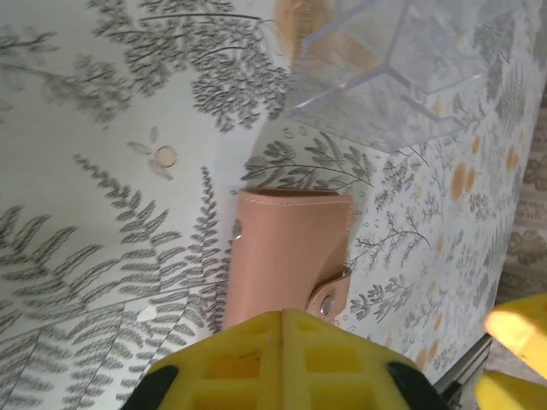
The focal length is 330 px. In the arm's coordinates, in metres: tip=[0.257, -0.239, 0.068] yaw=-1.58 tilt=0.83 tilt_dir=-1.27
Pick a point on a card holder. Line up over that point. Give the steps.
Card holder: pixel (291, 234)
Where the gripper would land: (183, 274)
Offset right in the picture ≈ 0.037 m
Offset up in the picture ≈ 0.012 m
Picture right, in the arm's axes = (cos(yaw), sin(yaw)) = (cos(-1.58), sin(-1.58)) = (-0.009, -1.000)
Picture up, in the arm's axes = (-sin(yaw), cos(yaw)) = (1.000, -0.009)
Move = offset right × picture right + offset up × picture up = 0.037 × (-0.009, -1.000) + 0.012 × (1.000, -0.009) = (0.012, -0.037) m
New position = tip + move = (0.257, -0.239) + (0.012, -0.037) = (0.269, -0.276) m
Length of the move = √(0.012² + (-0.037)²) = 0.039 m
Lined up already (within 0.02 m)? 0.039 ≥ 0.02, so no
